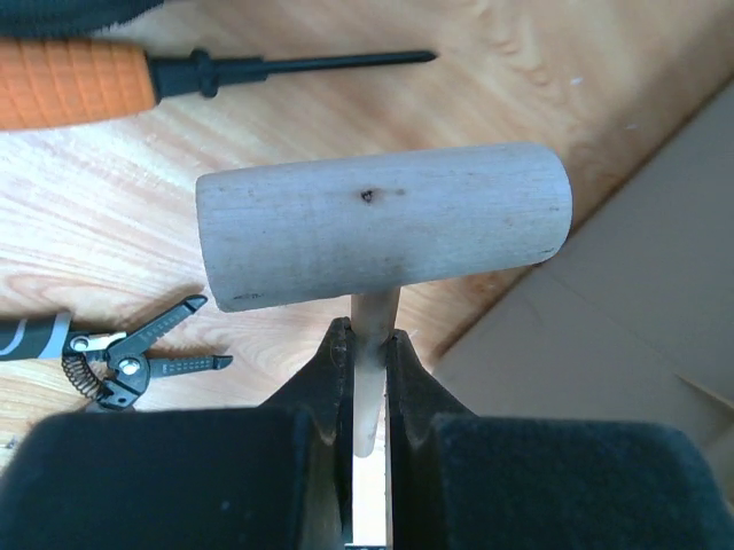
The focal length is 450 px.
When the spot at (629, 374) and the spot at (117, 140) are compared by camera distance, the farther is the spot at (629, 374).
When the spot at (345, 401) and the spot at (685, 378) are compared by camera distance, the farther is the spot at (685, 378).
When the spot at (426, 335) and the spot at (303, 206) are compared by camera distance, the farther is the spot at (426, 335).
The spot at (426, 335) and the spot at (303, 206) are 23.0 centimeters apart.
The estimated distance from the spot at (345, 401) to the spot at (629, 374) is 19.7 centimeters.
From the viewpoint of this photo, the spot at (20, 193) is 16.9 centimeters away.
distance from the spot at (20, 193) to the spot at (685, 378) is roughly 29.6 centimeters
